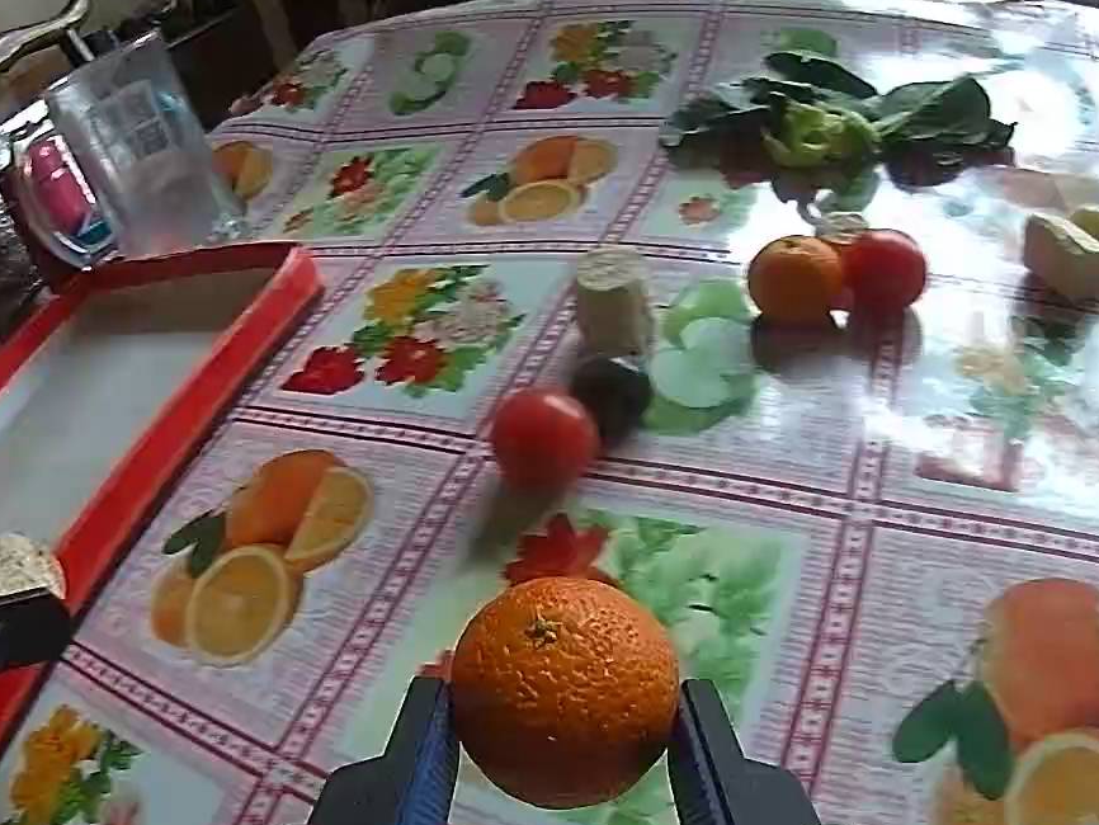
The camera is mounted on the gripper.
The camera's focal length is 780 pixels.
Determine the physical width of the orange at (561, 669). 33 mm
